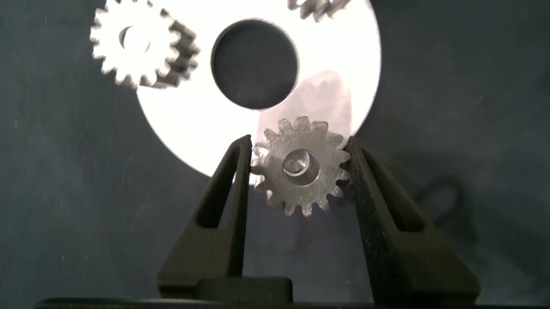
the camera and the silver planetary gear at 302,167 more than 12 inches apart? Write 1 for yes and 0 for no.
0
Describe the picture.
Two black gripper fingers are around a grey gear, with a white disc and more gears behind it on a dark surface.
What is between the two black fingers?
A grey gear.
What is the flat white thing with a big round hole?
A white disc.
